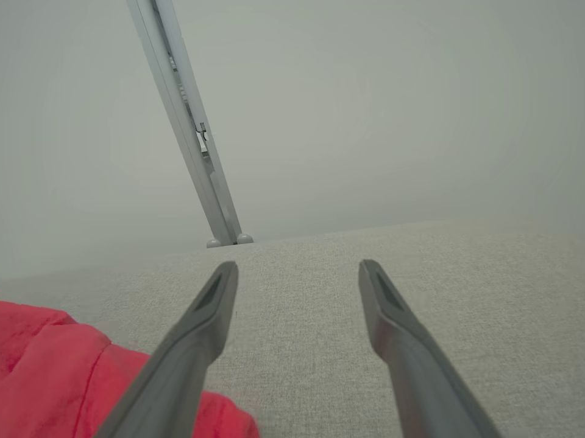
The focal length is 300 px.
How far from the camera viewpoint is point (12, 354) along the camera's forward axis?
20.2 cm

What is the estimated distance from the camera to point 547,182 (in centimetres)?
60.0

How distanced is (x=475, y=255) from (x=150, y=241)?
0.71 metres

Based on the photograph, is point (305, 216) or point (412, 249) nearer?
point (412, 249)

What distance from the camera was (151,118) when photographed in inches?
24.47

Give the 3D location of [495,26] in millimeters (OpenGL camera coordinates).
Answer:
(331, 316, -503)

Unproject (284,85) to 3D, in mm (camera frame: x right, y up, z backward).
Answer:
(-15, 247, -580)

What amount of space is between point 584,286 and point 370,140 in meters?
0.44

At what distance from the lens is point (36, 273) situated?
83.4 cm

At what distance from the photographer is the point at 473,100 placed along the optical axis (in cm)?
55.6

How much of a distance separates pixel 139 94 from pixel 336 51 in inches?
14.98

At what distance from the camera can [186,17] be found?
54.6cm

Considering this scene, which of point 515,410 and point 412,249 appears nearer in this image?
point 515,410

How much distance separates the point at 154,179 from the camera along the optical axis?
2.226ft

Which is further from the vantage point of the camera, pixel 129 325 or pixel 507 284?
pixel 129 325

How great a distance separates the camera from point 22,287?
1.393ft

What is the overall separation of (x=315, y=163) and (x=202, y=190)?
260mm
